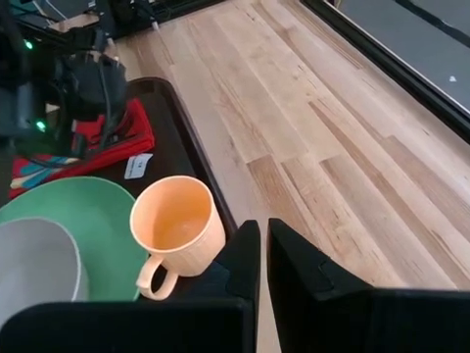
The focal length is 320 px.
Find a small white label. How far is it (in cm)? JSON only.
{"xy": [138, 161], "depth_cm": 48.0}
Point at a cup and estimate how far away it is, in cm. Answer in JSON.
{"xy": [177, 229], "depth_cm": 38.2}
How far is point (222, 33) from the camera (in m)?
0.663
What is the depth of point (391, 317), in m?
0.036
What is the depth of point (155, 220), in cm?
35.3
